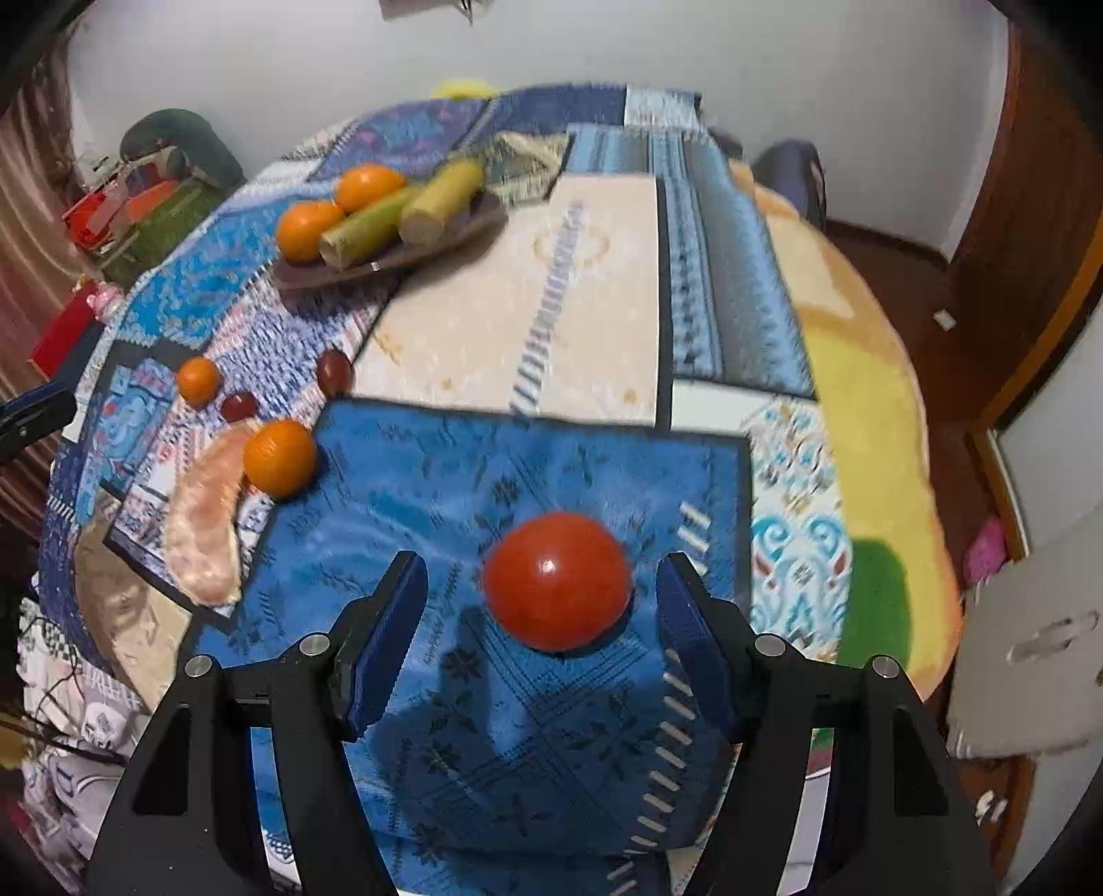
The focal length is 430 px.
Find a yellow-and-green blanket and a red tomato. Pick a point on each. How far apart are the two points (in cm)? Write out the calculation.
Yellow-and-green blanket: at (876, 428), depth ≈ 18.6 cm
Red tomato: at (557, 581), depth ≈ 12.4 cm
Difference across the image ≈ 19.3 cm
Depth difference = 18.6 - 12.4 = 6.2 cm
Total distance = sqrt(difference across the image^2 + depth difference^2) = sqrt(19.3^2 + 6.2^2) = 20.3 cm
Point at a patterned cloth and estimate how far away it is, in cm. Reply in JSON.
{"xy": [538, 482], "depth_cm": 18.0}
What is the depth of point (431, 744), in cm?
12.3
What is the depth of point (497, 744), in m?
0.124
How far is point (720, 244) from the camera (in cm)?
25.5
